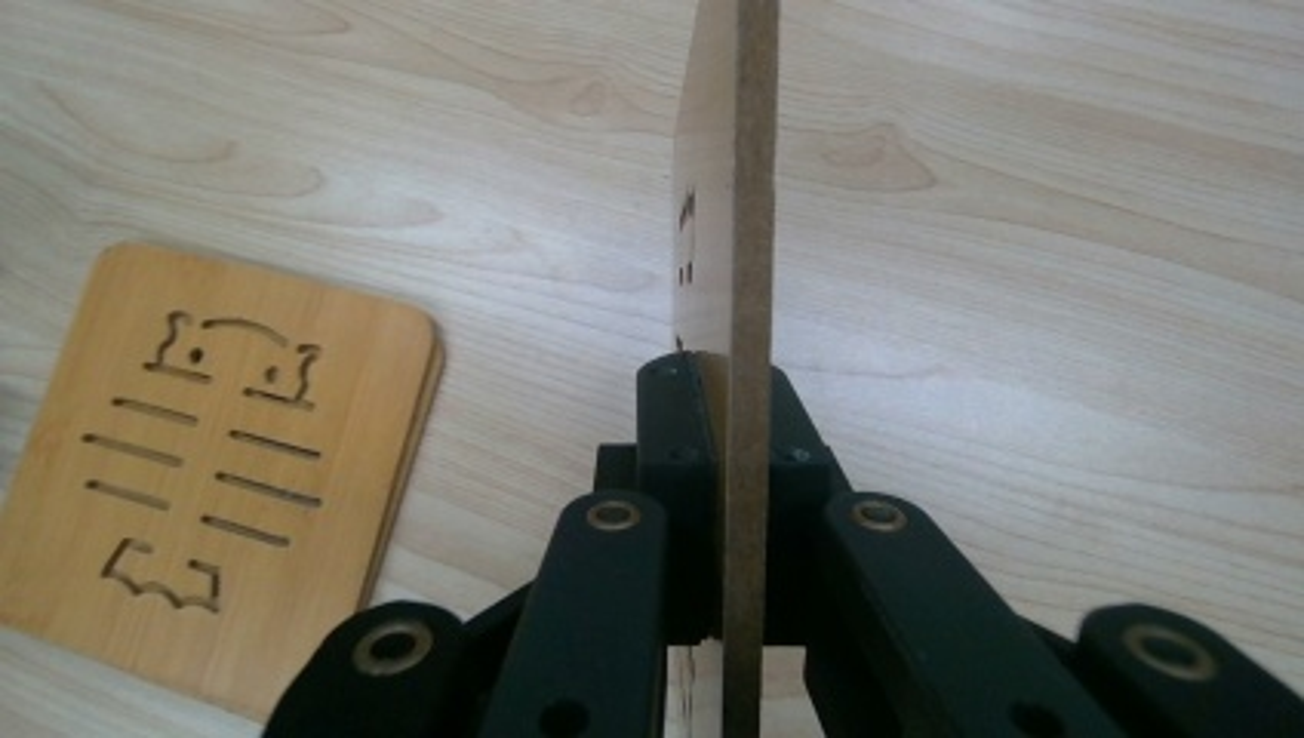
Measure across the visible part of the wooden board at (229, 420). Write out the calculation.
True size ≈ 14.0 cm
Endpoints: (146, 673), (279, 273)
Size in pixels = √((279 - 146)² + (673 - 273)²) = 422 px
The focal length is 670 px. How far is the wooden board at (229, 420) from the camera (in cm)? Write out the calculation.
Depth = focal length · true size / size in pixels = 670 · 14.0 / 422 = 22.2 cm
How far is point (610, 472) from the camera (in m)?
0.095
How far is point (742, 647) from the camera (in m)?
0.070
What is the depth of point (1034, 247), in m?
0.216
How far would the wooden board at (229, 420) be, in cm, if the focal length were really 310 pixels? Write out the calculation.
Depth = focal length · true size / size in pixels = 310 · 14.0 / 422 = 10.3 cm
